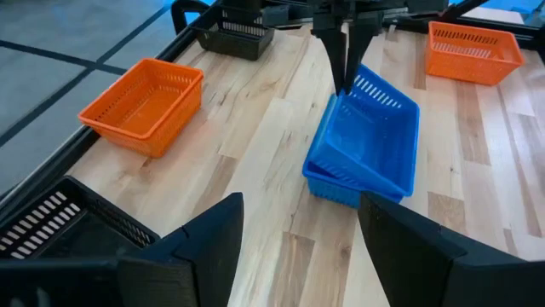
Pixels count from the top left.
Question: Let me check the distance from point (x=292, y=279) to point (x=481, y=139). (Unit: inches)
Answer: 14.7 in.

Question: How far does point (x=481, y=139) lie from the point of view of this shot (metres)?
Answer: 0.435 m.

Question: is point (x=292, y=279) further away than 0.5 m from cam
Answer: No.

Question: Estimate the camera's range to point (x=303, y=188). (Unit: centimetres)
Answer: 37.8 cm.

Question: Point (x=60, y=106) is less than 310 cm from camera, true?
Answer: Yes.

